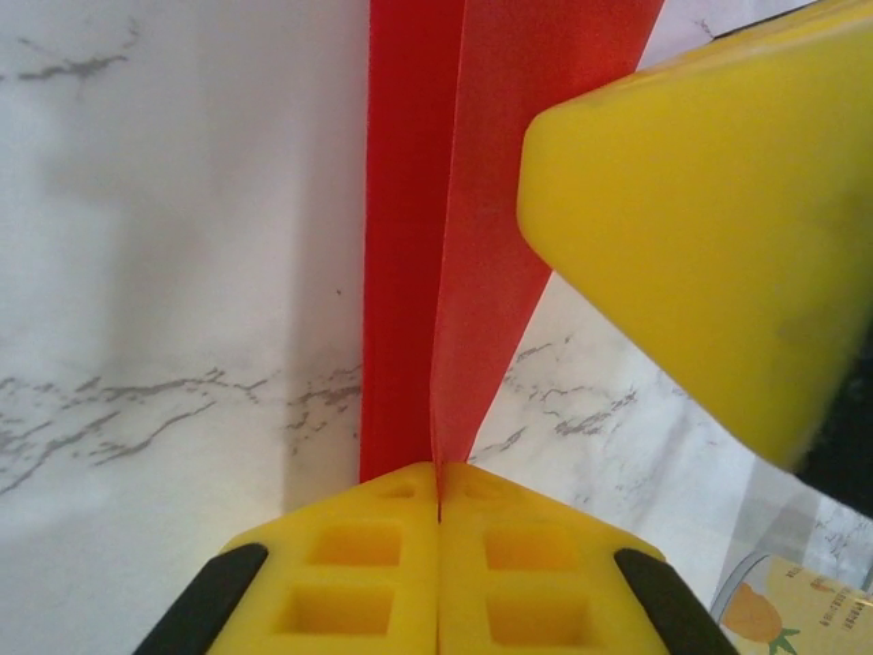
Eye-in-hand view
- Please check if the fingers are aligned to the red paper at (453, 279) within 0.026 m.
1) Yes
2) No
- 2) No
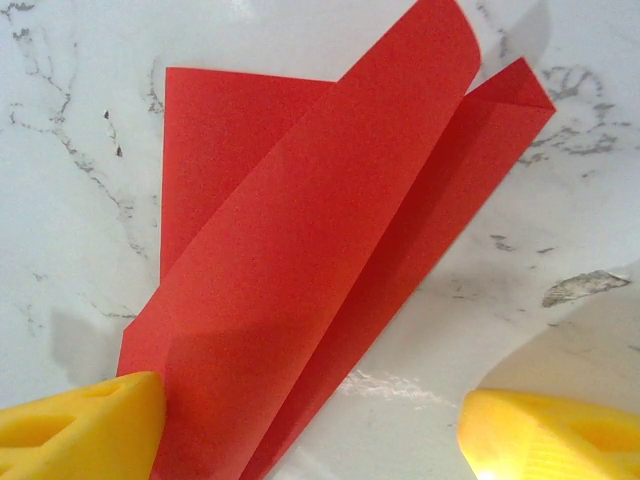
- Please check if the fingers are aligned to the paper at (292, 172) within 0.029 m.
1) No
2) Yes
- 1) No
